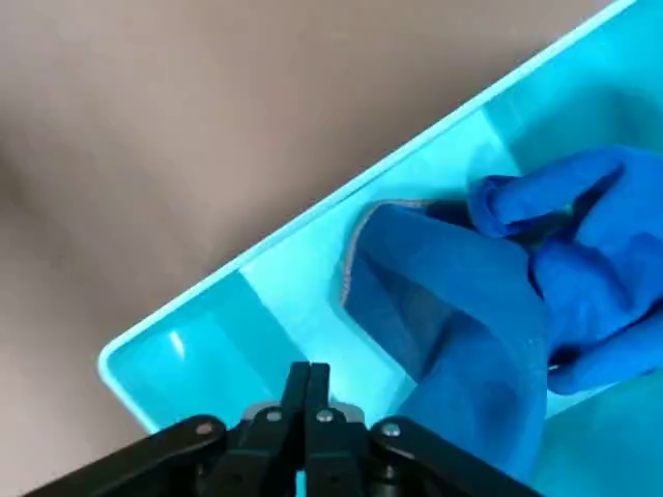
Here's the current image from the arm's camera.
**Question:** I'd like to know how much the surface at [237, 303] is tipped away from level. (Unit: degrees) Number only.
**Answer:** 12

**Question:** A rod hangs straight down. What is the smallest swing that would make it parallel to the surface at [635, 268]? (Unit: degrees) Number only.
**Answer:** 52

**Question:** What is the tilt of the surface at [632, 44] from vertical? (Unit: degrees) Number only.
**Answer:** 43

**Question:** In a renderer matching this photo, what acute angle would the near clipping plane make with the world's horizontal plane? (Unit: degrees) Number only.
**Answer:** 13

